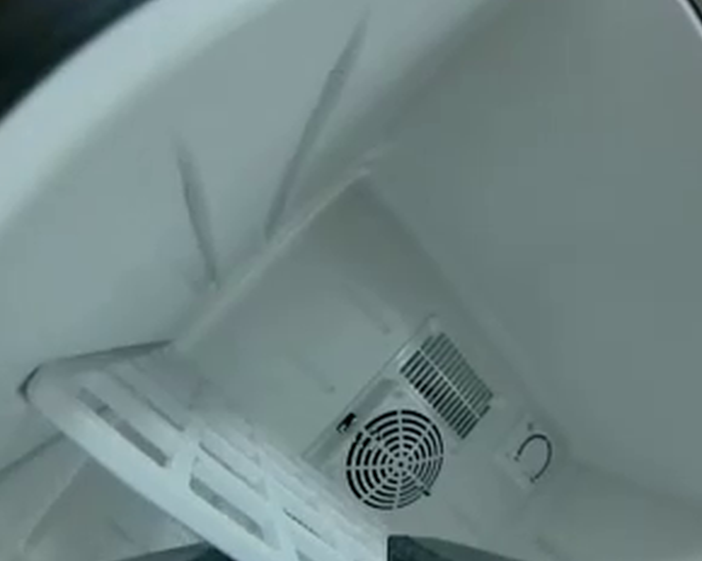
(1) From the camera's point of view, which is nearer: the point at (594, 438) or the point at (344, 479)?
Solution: the point at (344, 479)
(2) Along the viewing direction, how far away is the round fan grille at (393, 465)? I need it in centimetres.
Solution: ~24.4 cm
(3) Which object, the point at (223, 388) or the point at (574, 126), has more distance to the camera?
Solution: the point at (223, 388)
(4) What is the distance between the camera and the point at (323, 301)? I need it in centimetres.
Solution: ~24.9 cm
